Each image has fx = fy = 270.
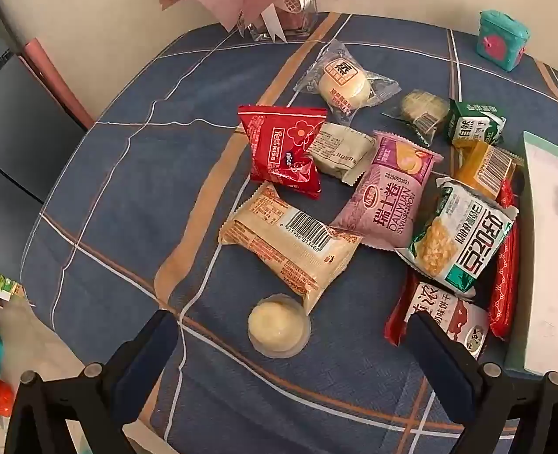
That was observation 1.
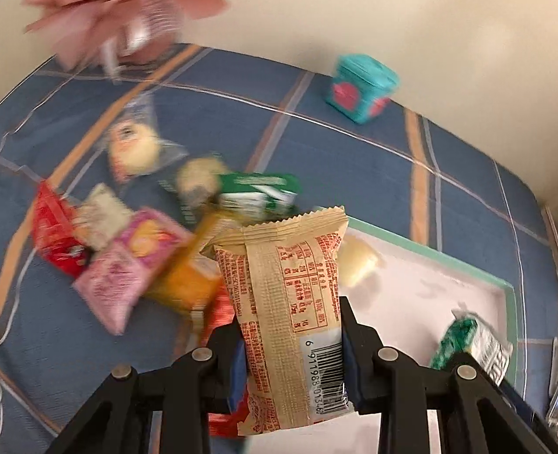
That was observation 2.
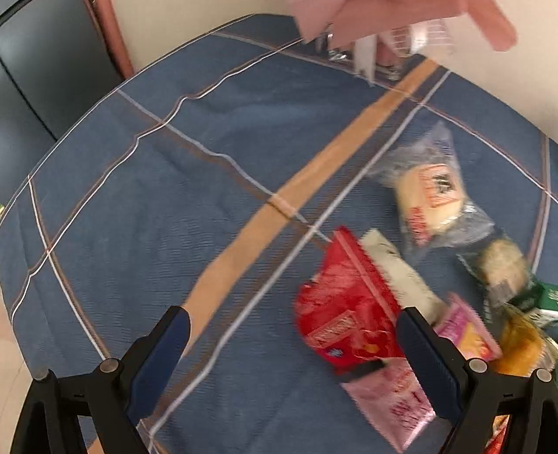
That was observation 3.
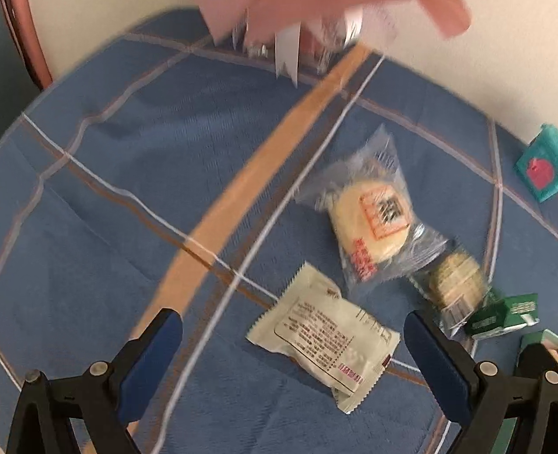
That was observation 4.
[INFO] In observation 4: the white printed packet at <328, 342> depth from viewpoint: 15.0 centimeters
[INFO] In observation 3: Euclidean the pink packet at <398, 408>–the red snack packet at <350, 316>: 7.2 centimeters
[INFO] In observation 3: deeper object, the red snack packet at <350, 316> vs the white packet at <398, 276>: the white packet
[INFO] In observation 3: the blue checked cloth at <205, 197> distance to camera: 23.4 centimeters
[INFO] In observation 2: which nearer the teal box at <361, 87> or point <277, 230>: point <277, 230>
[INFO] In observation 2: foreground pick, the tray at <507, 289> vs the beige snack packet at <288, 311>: the beige snack packet
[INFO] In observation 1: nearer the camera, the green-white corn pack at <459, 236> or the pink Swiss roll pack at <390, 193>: the green-white corn pack
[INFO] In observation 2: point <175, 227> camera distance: 22.0 centimeters
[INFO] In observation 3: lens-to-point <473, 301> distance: 16.8 centimeters
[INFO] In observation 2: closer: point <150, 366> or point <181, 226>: point <150, 366>
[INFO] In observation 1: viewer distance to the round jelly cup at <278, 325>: 16.7 centimeters
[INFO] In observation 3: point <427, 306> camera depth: 15.9 centimeters
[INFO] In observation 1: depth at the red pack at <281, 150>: 20.1 centimeters
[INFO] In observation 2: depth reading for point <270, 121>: 33.5 centimeters
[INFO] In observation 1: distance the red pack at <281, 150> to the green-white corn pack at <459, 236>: 14.1 centimeters
